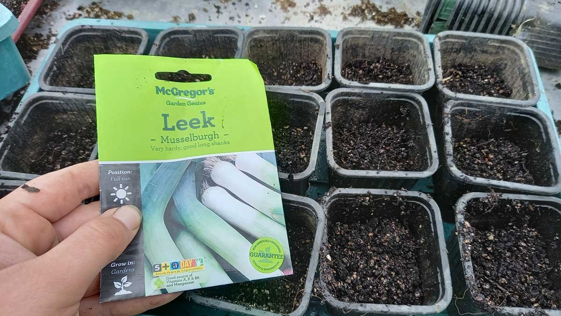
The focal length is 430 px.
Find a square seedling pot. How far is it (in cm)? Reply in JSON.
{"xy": [382, 124], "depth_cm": 34.3}
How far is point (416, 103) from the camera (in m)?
0.32
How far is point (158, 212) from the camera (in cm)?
24.0
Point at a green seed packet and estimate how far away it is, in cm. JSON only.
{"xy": [188, 173], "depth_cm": 25.4}
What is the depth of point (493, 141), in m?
0.34
